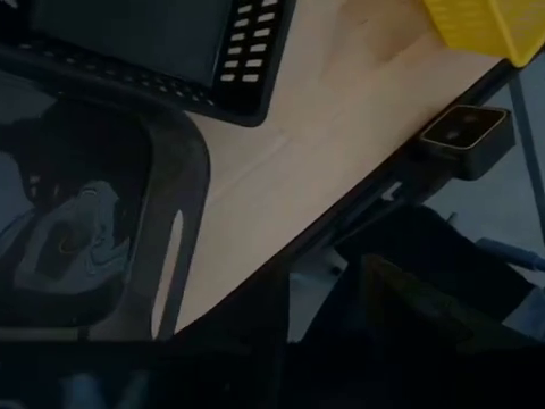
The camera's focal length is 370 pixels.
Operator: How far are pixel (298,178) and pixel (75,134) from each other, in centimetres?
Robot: 14.5 centimetres or so.
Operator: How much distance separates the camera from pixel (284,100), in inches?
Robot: 10.1 inches.
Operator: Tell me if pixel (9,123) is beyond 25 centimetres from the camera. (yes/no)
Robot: no
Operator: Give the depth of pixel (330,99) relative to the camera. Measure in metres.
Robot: Approximately 0.271 metres.
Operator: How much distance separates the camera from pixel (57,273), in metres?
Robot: That's 0.213 metres.
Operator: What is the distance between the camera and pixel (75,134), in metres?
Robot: Pixel (75,134) sits about 0.199 metres away.
